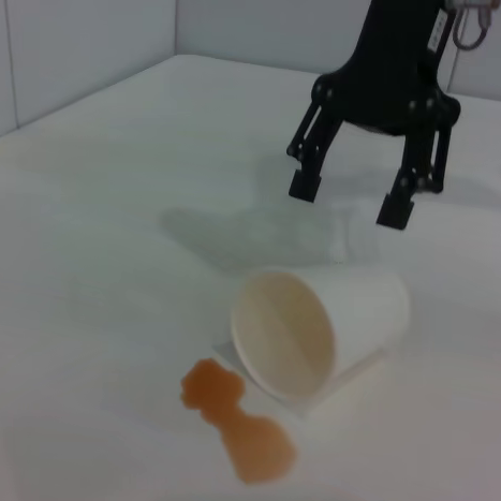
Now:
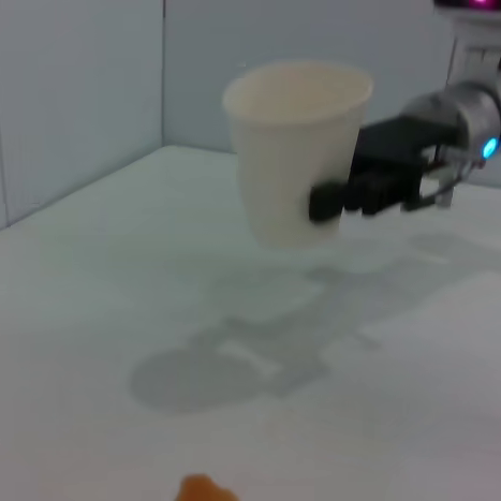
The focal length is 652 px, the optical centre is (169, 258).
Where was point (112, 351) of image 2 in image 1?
[122, 248]
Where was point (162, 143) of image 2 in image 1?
[175, 52]
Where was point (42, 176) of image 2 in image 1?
[52, 79]
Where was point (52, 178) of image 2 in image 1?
[62, 82]
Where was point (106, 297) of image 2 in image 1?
[117, 199]
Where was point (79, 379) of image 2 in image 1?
[91, 272]
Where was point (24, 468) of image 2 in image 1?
[38, 348]
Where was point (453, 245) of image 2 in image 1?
[467, 156]
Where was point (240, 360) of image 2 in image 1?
[249, 260]
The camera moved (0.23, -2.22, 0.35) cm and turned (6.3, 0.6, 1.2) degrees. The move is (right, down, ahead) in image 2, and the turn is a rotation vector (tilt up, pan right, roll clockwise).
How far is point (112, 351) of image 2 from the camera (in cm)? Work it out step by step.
Match in image 1: (122, 248)
Lens distortion: small
With the camera's turn undone = (122, 248) rotated by (-6.3, -0.6, -1.2) degrees = (115, 321)
Shift in y = 321 − 351 = -30 px
Pixels from centre = 321 − 258 = 63 px
Depth = (focal length × move down − pixels from centre × move ahead) / shift = (652 × (-2.22) − 63 × 0.35) / (-30) = (-1447.44 − 22.05) / (-30) = -1469.49 / (-30) = 49.0 cm
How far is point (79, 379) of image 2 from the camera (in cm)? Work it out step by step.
Match in image 1: (91, 272)
Lens distortion: small
With the camera's turn undone = (91, 272) rotated by (-6.3, -0.6, -1.2) degrees = (84, 346)
Shift in y = 346 − 379 = -33 px
Pixels from centre = 346 − 258 = 88 px
Depth = (focal length × move down − pixels from centre × move ahead) / shift = (652 × (-2.22) − 88 × 0.35) / (-33) = (-1447.44 − 30.8) / (-33) = -1478.24 / (-33) = 44.8 cm
